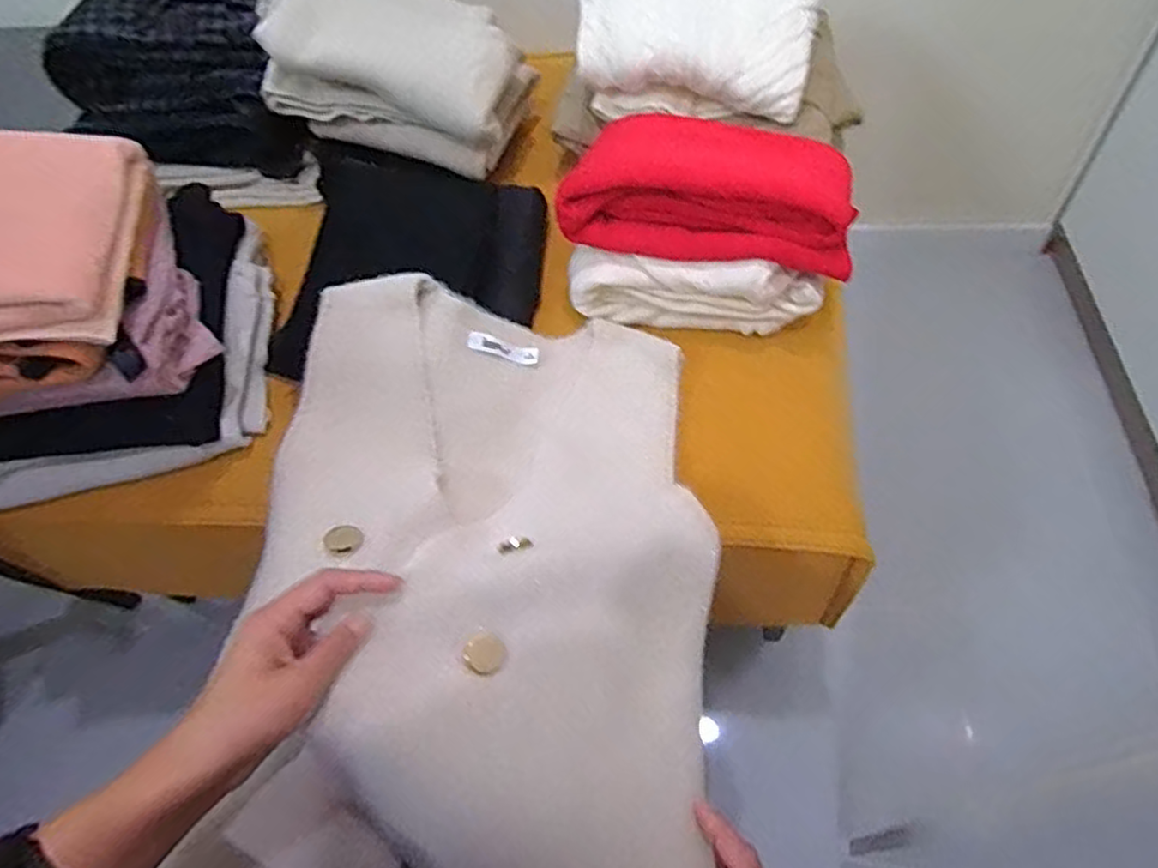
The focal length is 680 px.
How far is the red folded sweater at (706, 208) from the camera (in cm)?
59.6
